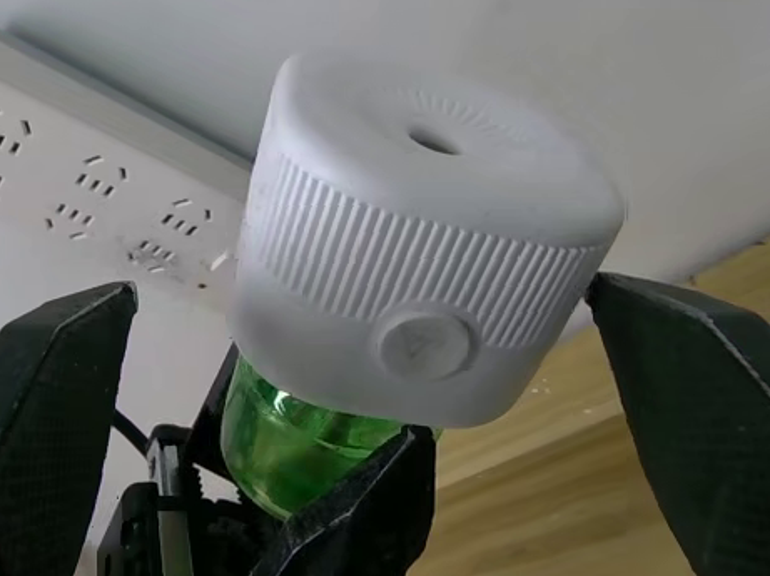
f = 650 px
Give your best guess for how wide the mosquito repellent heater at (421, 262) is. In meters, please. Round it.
0.05 meters
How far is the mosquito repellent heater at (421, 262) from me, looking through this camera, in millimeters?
81 millimeters
